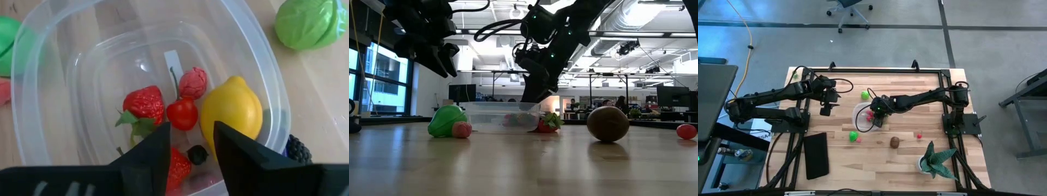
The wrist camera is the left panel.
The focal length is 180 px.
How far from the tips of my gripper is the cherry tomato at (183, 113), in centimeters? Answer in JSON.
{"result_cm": 2.0}
